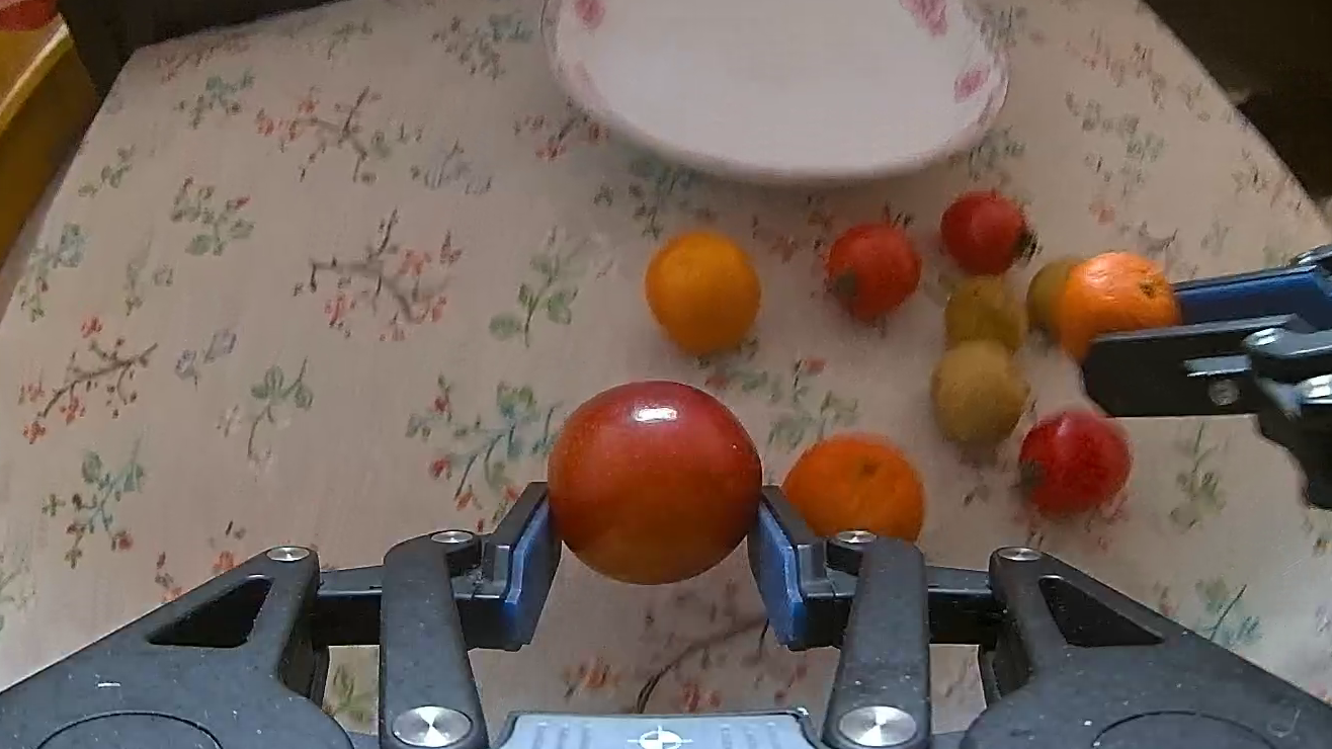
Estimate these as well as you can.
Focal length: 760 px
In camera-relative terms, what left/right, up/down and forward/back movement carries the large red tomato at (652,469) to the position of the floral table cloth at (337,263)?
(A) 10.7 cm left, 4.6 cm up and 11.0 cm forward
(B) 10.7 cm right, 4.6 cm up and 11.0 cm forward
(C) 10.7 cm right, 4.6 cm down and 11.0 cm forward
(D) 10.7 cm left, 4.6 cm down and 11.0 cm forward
A
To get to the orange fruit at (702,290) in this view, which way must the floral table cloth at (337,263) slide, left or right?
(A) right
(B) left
A
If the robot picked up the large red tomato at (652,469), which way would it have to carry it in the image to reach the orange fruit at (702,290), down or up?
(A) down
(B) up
B
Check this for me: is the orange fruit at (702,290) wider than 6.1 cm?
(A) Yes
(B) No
B
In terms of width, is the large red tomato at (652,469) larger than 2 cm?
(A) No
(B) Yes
B
